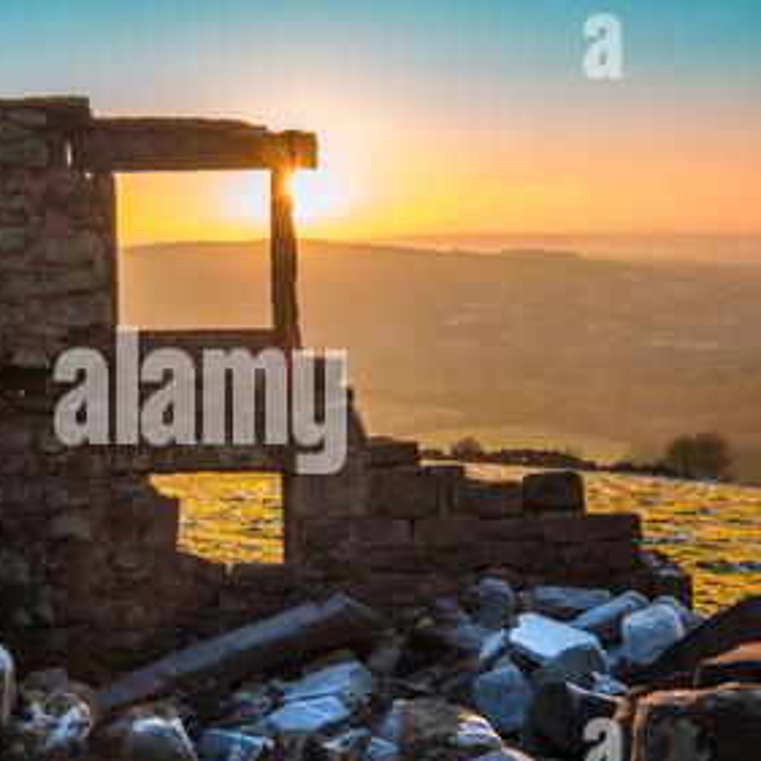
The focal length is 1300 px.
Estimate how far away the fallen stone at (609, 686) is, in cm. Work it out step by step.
Edges: (589, 680), (627, 692)
Real span ≈ 24.7 cm
Span in the image = √((627 - 589)² + (692 - 680)²) = 40 px
Depth = focal length × real span / span in the image = 1300 × 24.7 / 40 = 802.8 cm
